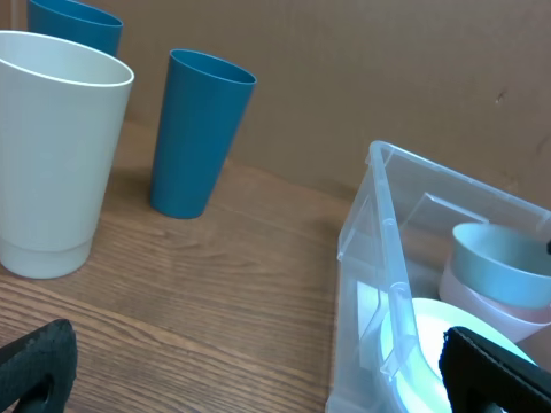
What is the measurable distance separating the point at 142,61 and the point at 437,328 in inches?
20.68

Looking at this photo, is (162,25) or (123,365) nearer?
(123,365)

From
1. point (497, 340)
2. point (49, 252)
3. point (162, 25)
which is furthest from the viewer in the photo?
point (162, 25)

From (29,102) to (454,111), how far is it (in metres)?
0.543

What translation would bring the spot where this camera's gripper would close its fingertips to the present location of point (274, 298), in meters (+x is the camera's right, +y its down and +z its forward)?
(0.004, 0.056, 0.269)

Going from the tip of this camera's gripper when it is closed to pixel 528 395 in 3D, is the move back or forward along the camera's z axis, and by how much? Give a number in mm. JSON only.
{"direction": "back", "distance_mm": 28}

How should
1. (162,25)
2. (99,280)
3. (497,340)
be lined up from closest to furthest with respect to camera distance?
(99,280) → (497,340) → (162,25)

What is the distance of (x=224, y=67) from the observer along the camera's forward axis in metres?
0.405

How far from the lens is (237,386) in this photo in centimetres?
26.9

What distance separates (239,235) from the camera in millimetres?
432

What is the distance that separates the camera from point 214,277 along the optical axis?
0.357 metres

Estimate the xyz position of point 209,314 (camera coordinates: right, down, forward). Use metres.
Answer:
(-0.056, 0.093, 0.316)

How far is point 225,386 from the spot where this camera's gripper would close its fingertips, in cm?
19.8

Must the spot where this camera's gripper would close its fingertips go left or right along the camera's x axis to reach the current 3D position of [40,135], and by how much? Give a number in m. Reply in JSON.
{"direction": "left", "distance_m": 0.134}

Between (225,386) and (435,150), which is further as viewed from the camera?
(435,150)

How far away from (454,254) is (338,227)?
0.161 meters

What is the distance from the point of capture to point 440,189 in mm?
483

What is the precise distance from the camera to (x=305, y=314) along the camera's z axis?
360 millimetres

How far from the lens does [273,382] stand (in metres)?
0.283

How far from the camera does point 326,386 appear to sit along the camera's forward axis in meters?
0.298

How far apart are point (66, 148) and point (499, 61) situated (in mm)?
555

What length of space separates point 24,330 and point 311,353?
21.9 cm

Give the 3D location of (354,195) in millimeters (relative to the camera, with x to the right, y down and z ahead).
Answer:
(132, -18, 634)

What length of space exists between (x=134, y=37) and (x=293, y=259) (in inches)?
15.71

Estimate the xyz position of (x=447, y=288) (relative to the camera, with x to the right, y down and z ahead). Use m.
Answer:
(0.192, 0.092, 0.422)

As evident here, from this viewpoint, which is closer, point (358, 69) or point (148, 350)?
point (148, 350)

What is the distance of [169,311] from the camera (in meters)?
0.302
